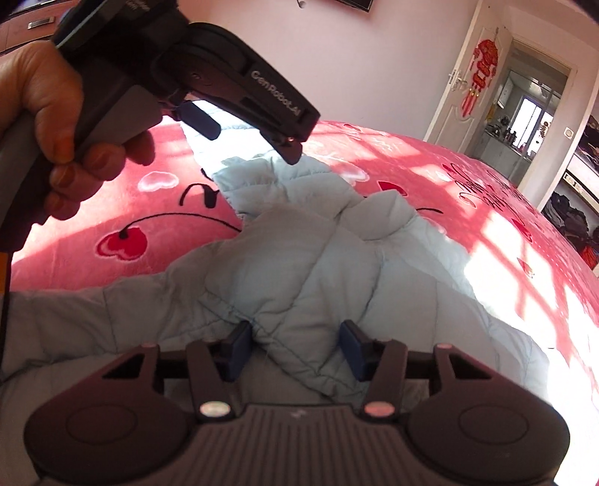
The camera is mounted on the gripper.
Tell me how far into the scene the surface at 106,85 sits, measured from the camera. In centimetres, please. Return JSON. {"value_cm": 7.7}
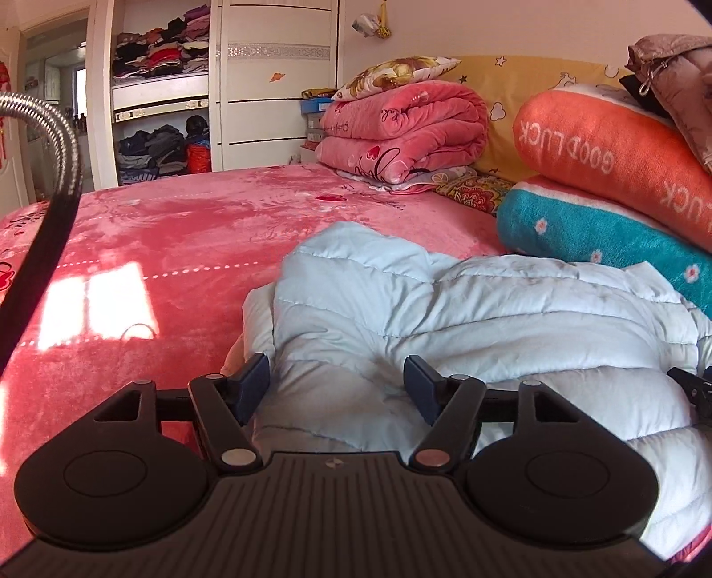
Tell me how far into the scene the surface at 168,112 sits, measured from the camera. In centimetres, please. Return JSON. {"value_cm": 171.6}
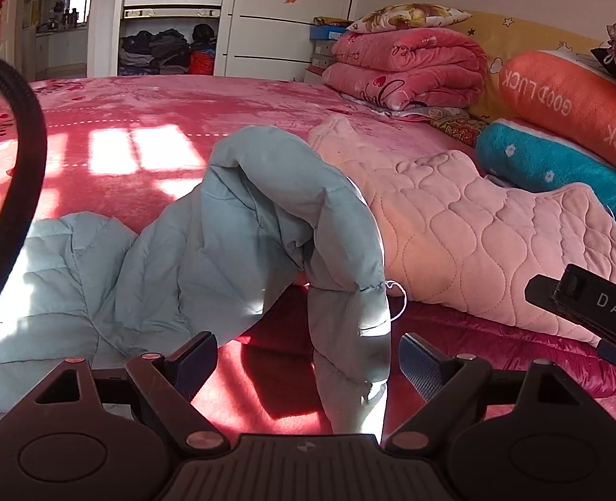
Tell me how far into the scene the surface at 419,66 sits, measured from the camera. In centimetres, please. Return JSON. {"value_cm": 100.3}
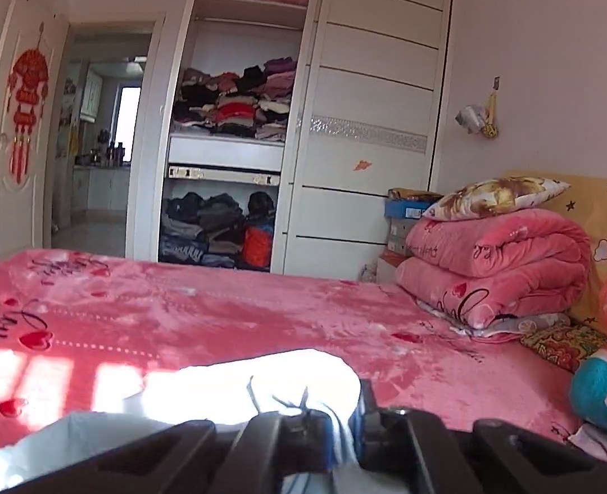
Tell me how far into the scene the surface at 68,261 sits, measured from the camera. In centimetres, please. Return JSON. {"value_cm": 116.7}
